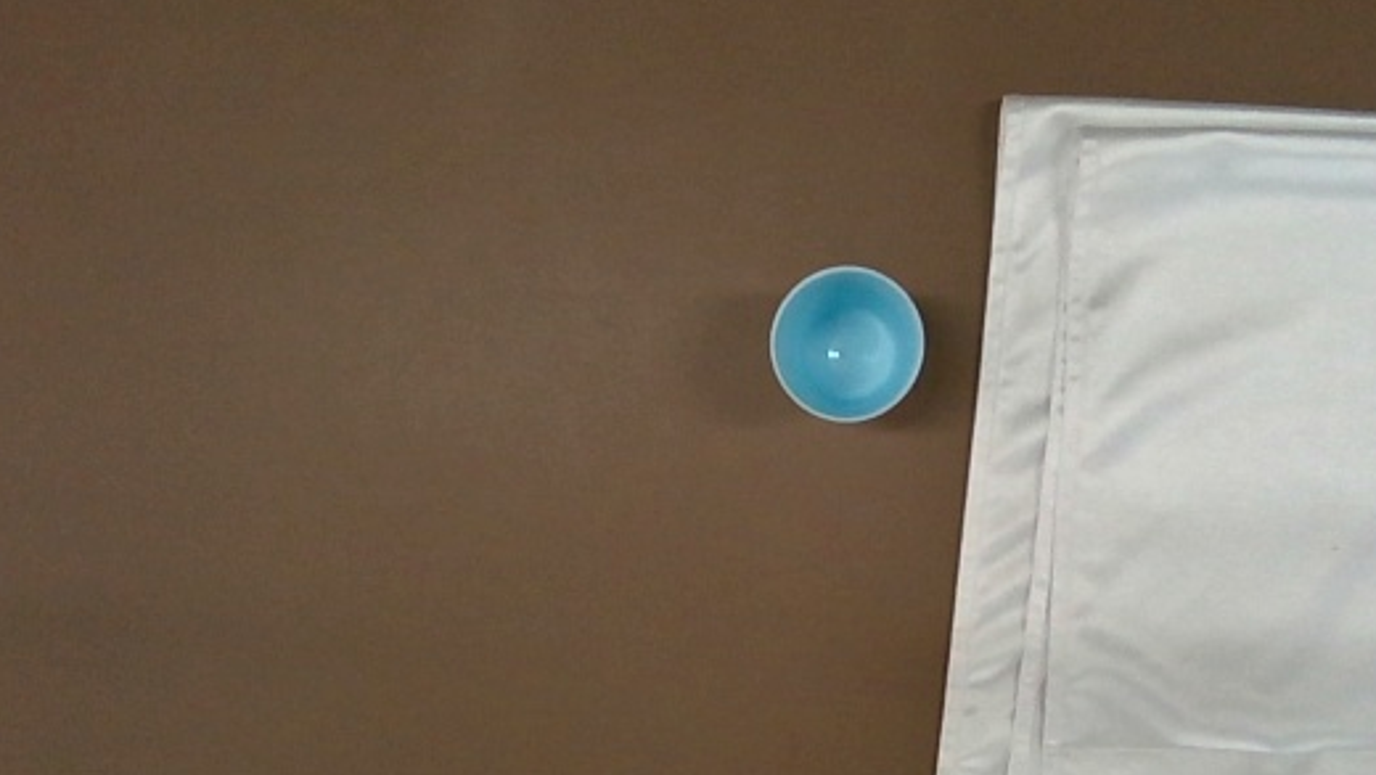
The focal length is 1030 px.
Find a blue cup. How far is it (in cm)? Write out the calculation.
Pixel: (850, 329)
Edge pixels: (792, 289), (901, 398)
Apparent span = √((901 − 792)² + (398 − 289)²) = 154 px
True span ≈ 8.3 cm
Depth = focal length × true span / apparent span = 1030 × 8.3 / 154 = 55.5 cm
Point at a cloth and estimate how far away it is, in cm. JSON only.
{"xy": [1313, 614], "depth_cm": 59.3}
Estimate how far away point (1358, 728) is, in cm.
59.7
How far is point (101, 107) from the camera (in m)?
0.597
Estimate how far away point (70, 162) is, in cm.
60.0
